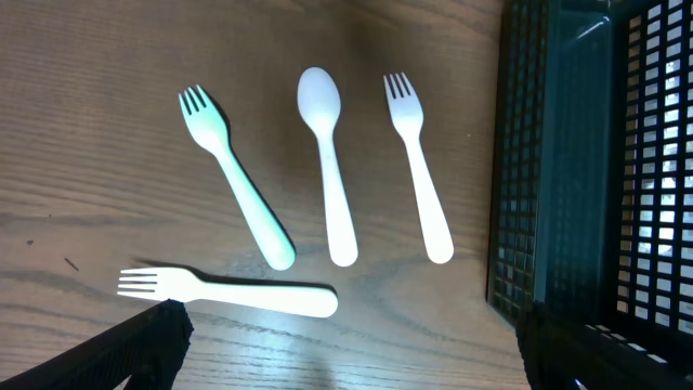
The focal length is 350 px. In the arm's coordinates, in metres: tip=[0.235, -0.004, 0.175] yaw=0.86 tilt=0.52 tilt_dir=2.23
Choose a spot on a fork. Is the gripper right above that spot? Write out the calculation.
Fork: at (251, 206)
Going straight down, the gripper lands at: (321, 249)
Offset right in the picture ≈ -0.055 m
Offset up in the picture ≈ 0.033 m
Picture right, in the arm's axes = (cos(yaw), sin(yaw)) = (cos(0.86), sin(0.86)) = (0.652, 0.758)
Picture up, in the arm's axes = (-sin(yaw), cos(yaw)) = (-0.758, 0.652)
Move = offset right · picture right + offset up · picture up = -0.055 · (0.652, 0.758) + 0.033 · (-0.758, 0.652) = (-0.061, -0.020) m
New position = tip + move = (0.235, -0.004) + (-0.061, -0.020) = (0.174, -0.024) m
Length of the move = √((-0.061)² + (-0.020)²) = 0.064 m
Lined up (within 0.02 m)? 0.064 ≥ 0.02, so no
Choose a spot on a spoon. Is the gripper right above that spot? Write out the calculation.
Spoon: at (328, 163)
Going straight down, the gripper lands at: (321, 249)
Offset right in the picture ≈ 0.004 m
Offset up in the picture ≈ 0.068 m
Picture right, in the arm's axes = (cos(yaw), sin(yaw)) = (cos(0.86), sin(0.86)) = (0.652, 0.758)
Picture up, in the arm's axes = (-sin(yaw), cos(yaw)) = (-0.758, 0.652)
Move = offset right · picture right + offset up · picture up = 0.004 · (0.652, 0.758) + 0.068 · (-0.758, 0.652) = (-0.049, 0.047) m
New position = tip + move = (0.235, -0.004) + (-0.049, 0.047) = (0.186, 0.043) m
Length of the move = √((-0.049)² + 0.047²) = 0.068 m
Lined up (within 0.02 m)? 0.068 ≥ 0.02, so no
